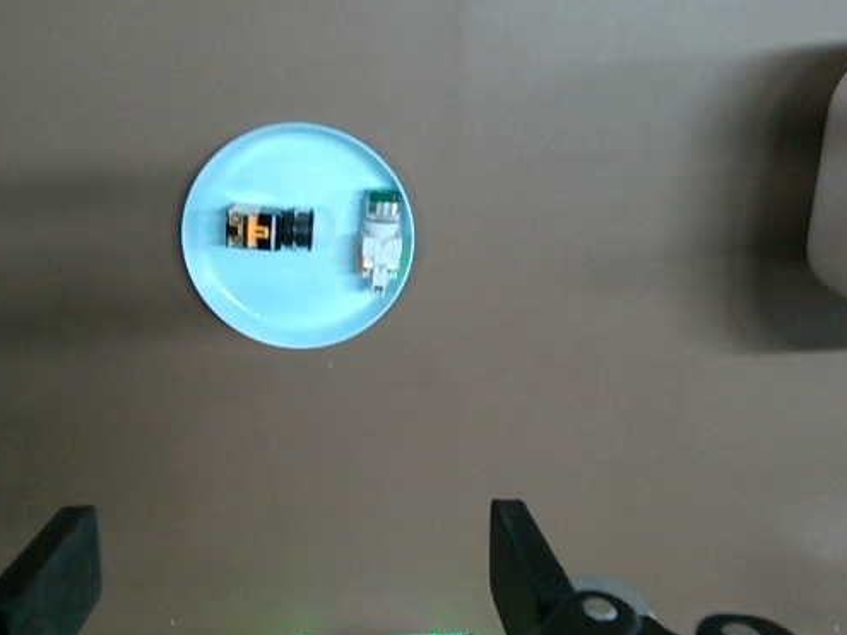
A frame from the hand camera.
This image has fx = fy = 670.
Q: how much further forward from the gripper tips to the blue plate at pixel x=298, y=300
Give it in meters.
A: 0.40
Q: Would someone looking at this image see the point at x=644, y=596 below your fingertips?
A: yes
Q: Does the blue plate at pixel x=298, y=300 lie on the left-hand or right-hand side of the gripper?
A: left
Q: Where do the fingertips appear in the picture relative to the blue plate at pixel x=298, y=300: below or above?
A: below
